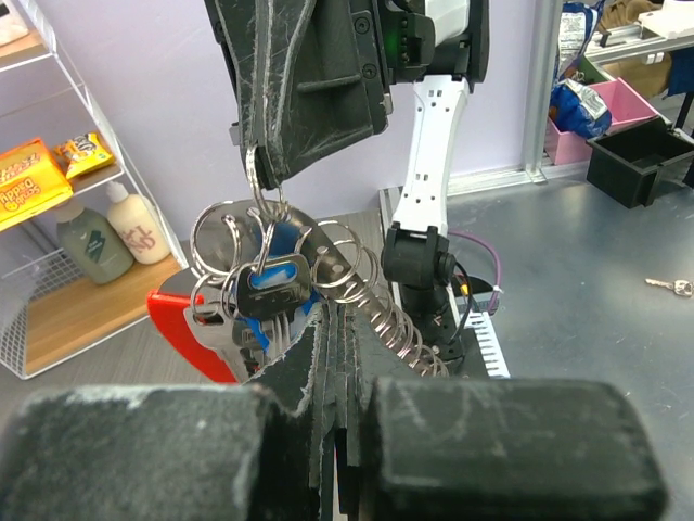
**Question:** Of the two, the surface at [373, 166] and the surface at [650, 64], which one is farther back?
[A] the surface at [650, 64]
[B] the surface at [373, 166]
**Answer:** A

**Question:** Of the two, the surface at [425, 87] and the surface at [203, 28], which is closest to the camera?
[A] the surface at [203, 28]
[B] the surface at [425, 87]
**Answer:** B

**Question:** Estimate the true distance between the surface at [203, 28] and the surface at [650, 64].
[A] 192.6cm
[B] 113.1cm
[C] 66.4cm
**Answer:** B

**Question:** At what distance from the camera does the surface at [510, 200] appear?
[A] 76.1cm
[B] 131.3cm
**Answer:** A

